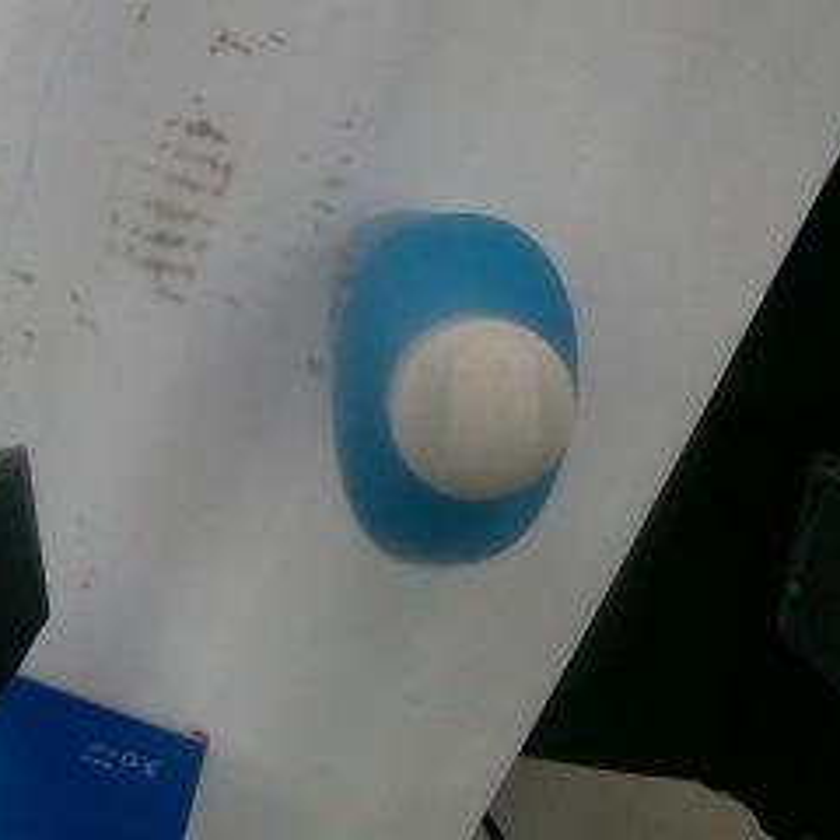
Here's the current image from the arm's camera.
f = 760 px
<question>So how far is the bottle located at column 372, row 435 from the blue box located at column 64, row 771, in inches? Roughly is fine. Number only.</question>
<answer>10</answer>
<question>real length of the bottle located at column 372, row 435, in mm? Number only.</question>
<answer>76</answer>
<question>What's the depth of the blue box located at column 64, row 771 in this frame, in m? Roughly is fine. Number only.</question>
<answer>0.31</answer>
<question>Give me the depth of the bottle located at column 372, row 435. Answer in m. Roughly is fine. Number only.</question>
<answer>0.15</answer>
